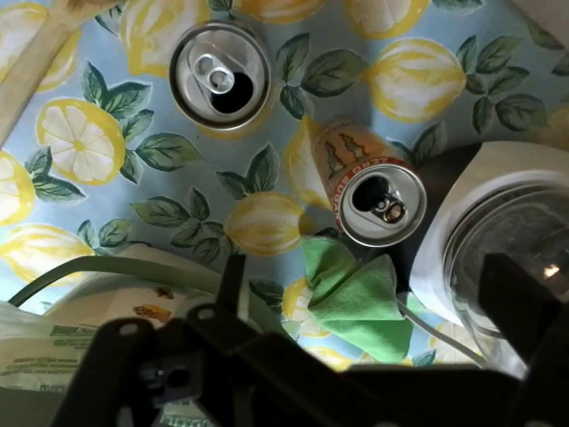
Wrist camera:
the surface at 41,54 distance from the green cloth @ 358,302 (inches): 14
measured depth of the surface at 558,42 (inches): 15
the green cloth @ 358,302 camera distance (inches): 16
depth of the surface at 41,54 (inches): 14
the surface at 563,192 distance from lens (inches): 14
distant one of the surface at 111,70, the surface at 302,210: surface at 302,210
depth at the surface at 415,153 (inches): 16
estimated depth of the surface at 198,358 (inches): 4
